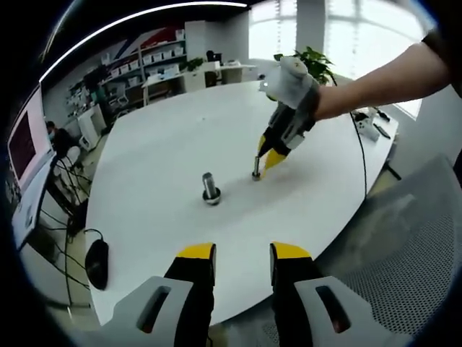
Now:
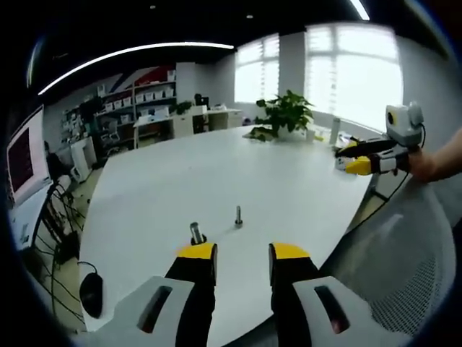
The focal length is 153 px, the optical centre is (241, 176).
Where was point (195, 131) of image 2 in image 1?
[207, 86]
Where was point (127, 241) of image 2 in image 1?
[134, 200]
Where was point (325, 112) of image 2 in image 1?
[345, 76]
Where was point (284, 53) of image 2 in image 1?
[302, 12]
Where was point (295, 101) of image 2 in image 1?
[315, 59]
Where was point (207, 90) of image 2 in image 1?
[219, 46]
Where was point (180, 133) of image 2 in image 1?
[191, 88]
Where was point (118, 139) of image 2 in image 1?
[126, 101]
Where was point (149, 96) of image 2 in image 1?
[157, 57]
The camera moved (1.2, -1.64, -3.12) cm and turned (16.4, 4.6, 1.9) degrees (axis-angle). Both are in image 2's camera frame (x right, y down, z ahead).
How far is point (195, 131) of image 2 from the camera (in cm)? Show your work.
In image 1: (207, 86)
Lens distortion: too large to triangulate
Depth ≈ 362.3 cm
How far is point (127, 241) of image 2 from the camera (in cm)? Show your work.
In image 1: (134, 200)
Lens distortion: too large to triangulate
Depth ≈ 28.1 cm
